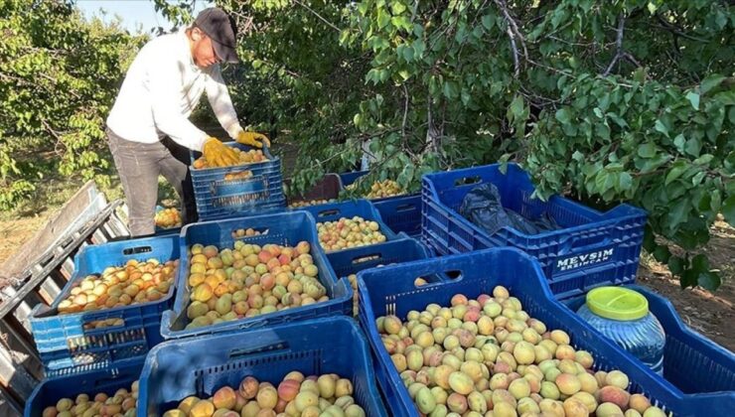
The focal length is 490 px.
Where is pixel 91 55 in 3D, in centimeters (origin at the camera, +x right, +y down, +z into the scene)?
(-360, -200, 637)

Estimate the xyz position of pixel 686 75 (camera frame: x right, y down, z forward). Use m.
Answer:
(2.18, -0.91, 3.33)

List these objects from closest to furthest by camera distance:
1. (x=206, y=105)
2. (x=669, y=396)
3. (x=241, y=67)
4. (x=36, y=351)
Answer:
(x=669, y=396) → (x=36, y=351) → (x=241, y=67) → (x=206, y=105)

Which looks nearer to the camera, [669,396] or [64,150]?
[669,396]

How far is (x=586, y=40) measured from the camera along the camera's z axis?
3.25 metres

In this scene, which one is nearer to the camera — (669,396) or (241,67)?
(669,396)

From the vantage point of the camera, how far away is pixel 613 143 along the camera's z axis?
2467 mm

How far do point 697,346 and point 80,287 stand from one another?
9.12 feet

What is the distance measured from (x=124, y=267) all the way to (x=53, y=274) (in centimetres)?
64

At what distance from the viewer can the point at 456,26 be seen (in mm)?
3148

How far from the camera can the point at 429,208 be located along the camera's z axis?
2.83 m

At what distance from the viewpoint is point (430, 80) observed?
320 centimetres

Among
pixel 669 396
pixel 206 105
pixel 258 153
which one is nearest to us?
pixel 669 396

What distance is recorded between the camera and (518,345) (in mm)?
1715

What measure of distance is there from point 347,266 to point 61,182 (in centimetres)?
803

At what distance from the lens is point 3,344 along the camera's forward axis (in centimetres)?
235

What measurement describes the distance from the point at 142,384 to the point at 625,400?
141 cm

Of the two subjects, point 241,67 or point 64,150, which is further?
point 241,67

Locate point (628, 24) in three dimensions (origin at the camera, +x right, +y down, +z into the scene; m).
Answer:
(1.82, -1.29, 3.40)

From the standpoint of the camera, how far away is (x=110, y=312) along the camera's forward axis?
2.03 metres

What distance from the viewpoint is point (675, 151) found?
226 centimetres

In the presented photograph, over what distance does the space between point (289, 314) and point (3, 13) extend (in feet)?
18.4

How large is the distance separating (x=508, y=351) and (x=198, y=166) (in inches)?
92.2
